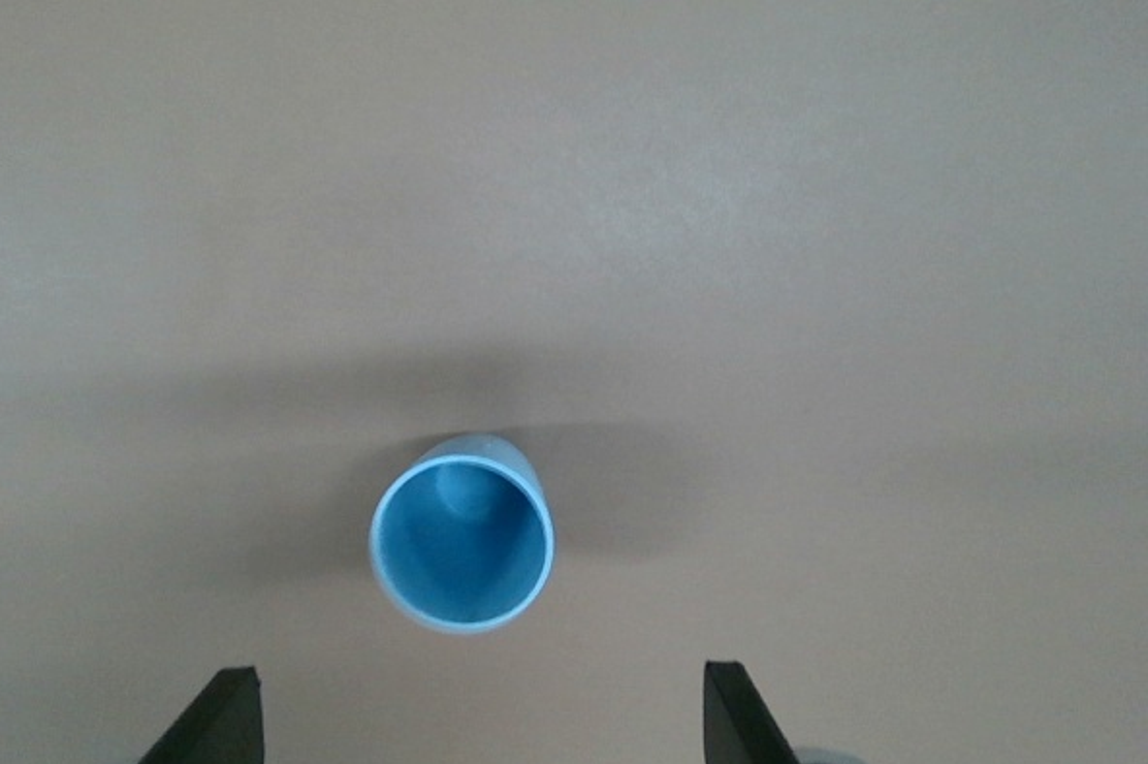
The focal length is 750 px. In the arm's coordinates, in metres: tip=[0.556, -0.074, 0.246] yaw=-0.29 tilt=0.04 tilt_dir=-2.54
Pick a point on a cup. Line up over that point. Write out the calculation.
Cup: at (460, 538)
Going straight down, the gripper lands at: (515, 476)
Offset right in the image ~ -0.033 m
Offset up in the image ~ -0.048 m
Image right, in the arm's axes = (cos(yaw), sin(yaw)) = (cos(-0.29), sin(-0.29)) = (0.958, -0.286)
Image up, in the arm's axes = (-sin(yaw), cos(yaw)) = (0.286, 0.958)
Move = offset right * image right + offset up * image up = -0.033 * (0.958, -0.286) + (-0.048) * (0.286, 0.958) = (-0.045, -0.037) m
Goal = tip + move = (0.556, -0.074) + (-0.045, -0.037) = (0.511, -0.111) m
Length of the move = sqrt((-0.045)**2 + (-0.037)**2) = 0.058 m
Lined up to begin with (within 0.02 m)? 0.058 >= 0.02, so no
